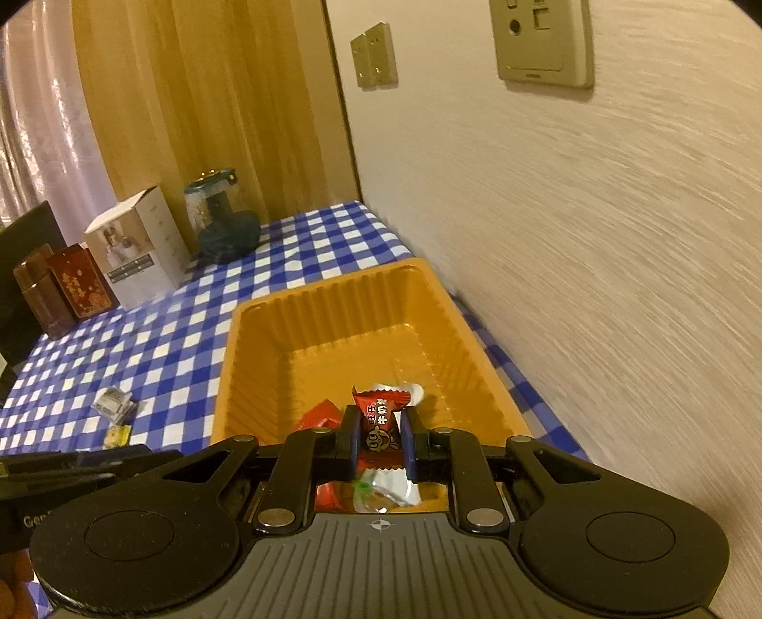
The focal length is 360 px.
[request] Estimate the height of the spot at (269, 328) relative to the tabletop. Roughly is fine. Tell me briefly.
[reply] Its height is 37 mm.
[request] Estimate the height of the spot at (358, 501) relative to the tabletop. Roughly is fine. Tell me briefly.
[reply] It's 24 mm up.
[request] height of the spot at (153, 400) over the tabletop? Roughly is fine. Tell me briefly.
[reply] It's 0 mm up.
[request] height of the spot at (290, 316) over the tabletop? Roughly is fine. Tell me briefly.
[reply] Its height is 43 mm.
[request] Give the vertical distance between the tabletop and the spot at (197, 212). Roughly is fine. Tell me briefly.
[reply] It's 117 mm up.
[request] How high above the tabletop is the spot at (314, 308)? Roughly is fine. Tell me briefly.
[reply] It's 45 mm up.
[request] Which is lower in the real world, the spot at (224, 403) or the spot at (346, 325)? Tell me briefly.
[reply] It's the spot at (346, 325).
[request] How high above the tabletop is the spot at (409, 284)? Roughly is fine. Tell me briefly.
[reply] It's 47 mm up.
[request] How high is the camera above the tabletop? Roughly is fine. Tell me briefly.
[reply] It's 264 mm up.
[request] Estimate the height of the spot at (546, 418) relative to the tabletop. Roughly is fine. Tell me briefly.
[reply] It's 0 mm up.
